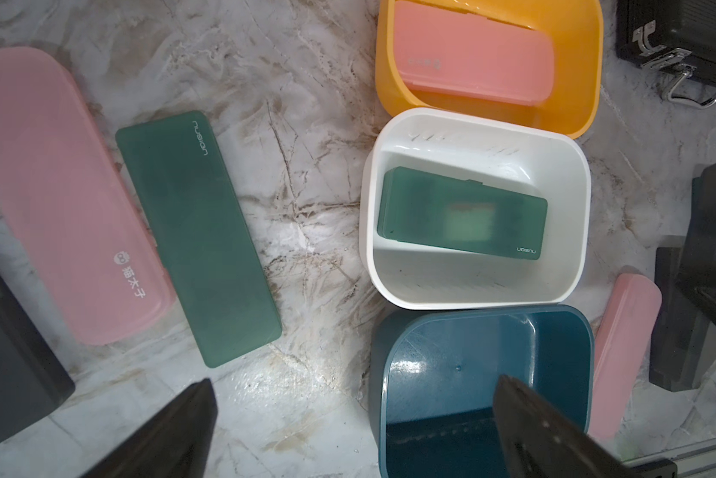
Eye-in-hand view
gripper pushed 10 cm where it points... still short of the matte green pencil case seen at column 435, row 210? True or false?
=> True.
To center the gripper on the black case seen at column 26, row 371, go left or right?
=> left
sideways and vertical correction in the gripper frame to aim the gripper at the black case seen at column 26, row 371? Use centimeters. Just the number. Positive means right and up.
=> -23.9, -9.2
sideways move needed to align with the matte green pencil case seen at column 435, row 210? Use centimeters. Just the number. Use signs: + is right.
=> +8.4
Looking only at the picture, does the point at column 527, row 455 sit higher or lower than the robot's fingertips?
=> Lower.
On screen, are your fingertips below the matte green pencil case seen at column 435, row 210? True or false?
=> True.
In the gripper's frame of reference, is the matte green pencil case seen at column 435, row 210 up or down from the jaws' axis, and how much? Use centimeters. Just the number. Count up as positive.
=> -3.1
